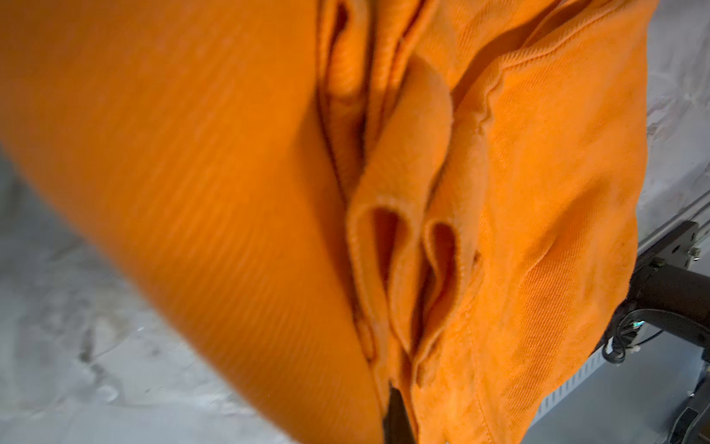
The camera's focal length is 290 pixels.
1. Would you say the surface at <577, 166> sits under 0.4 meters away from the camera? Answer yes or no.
yes
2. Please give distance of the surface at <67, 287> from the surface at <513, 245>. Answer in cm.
approximately 22 centimeters
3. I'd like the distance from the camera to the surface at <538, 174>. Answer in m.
approximately 0.16 meters
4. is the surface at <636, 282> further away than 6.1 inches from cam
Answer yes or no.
yes
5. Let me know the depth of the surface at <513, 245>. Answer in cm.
approximately 17 centimeters
